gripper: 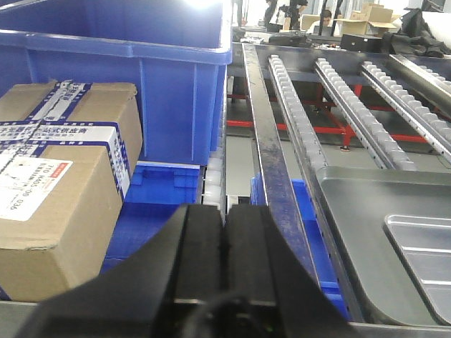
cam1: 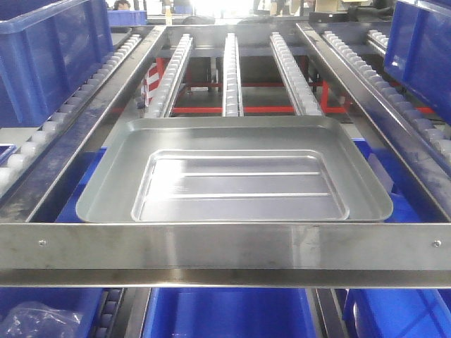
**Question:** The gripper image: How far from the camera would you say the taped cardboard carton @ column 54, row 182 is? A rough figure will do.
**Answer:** 29 cm

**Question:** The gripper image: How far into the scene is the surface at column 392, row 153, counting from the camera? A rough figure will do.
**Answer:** 62 cm

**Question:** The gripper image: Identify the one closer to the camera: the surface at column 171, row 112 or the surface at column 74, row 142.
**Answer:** the surface at column 74, row 142

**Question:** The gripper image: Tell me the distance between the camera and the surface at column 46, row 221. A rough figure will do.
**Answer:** 26 cm

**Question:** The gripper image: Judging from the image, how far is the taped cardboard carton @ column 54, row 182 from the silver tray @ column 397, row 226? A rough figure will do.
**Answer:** 37 cm

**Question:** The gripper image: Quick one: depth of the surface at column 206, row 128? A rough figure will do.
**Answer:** 46 cm

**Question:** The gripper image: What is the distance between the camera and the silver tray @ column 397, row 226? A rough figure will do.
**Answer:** 43 cm

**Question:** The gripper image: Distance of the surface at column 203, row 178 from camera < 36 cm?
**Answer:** no

